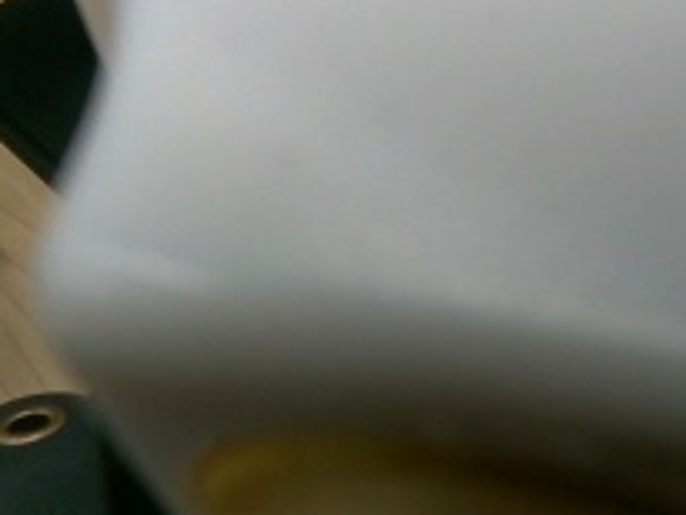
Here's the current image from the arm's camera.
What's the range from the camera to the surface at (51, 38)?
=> 11.0 inches
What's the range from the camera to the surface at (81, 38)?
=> 10.9 inches
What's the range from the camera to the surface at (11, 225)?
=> 9.5 inches
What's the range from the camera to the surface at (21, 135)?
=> 9.9 inches
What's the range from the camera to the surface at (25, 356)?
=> 8.3 inches
